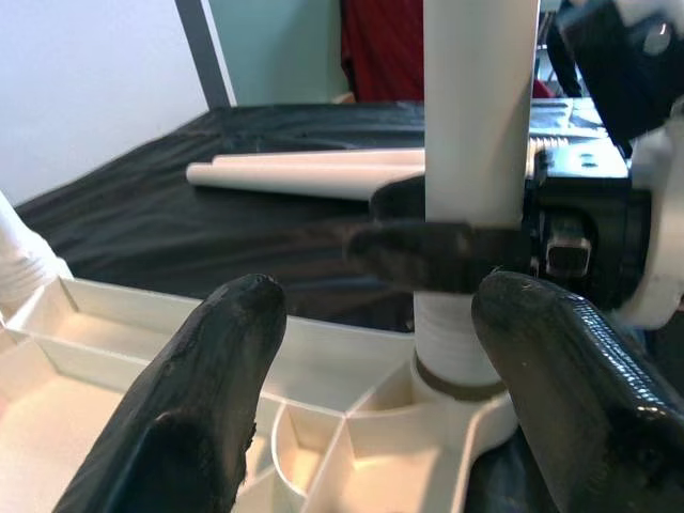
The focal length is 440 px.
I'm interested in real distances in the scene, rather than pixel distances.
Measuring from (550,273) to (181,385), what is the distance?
0.127 meters

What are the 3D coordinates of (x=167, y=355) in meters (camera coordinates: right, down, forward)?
(-0.028, 0.015, 0.067)

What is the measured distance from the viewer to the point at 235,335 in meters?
0.074

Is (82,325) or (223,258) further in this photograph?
(223,258)

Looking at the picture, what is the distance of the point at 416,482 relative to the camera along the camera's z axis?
0.622 feet

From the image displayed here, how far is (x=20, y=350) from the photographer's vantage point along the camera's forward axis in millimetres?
267

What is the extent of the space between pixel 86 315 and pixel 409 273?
0.980ft

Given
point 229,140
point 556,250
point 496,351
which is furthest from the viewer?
point 229,140

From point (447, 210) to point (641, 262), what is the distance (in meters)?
0.066

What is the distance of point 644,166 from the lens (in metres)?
0.138

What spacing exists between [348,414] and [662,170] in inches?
5.86

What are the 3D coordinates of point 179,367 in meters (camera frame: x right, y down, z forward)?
(-0.025, 0.017, 0.065)

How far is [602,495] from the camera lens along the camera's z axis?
0.060m

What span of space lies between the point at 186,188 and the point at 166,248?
182 mm

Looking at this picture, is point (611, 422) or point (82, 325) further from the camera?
point (82, 325)

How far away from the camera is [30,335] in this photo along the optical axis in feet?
0.907

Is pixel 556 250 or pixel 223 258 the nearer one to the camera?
pixel 556 250

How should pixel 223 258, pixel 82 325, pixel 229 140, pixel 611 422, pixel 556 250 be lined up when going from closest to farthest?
pixel 611 422 < pixel 556 250 < pixel 82 325 < pixel 223 258 < pixel 229 140

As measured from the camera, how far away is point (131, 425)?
0.188ft

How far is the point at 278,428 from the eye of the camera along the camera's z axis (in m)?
0.190

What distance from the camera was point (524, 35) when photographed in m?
0.133

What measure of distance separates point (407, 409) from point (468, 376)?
3.2 centimetres

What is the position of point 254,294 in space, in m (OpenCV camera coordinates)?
(-0.019, 0.008, 0.089)
